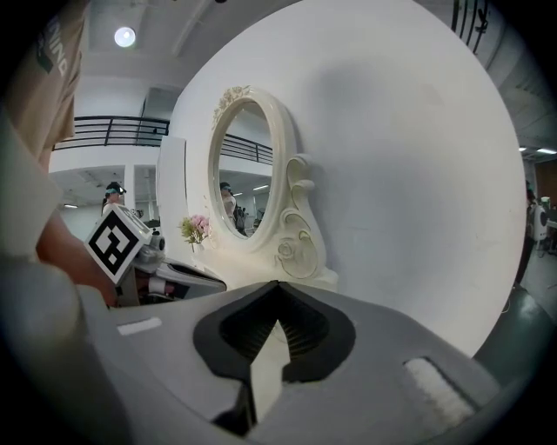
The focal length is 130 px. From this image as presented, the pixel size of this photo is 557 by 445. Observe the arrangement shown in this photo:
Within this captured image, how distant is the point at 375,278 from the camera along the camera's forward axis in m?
0.255

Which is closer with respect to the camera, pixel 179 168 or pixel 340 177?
pixel 340 177

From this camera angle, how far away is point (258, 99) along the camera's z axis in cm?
32.8

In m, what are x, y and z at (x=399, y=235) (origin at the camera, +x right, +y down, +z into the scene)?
(0.257, 0.034, 0.220)

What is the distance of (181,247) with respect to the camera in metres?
1.127

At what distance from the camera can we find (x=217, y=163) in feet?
2.067

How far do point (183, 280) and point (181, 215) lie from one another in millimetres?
1307

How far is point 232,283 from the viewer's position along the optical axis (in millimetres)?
366

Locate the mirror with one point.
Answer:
(244,175)

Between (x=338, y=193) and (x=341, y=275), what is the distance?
21.2cm

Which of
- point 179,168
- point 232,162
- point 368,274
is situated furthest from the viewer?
point 179,168

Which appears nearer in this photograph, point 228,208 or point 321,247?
point 321,247

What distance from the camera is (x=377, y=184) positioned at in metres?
0.236

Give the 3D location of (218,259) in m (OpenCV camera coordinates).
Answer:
(-0.279, 0.191, 0.575)

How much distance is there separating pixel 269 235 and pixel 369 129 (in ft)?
1.196

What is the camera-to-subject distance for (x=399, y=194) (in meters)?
0.210

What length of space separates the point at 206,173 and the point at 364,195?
690 mm

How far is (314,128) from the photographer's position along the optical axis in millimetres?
292
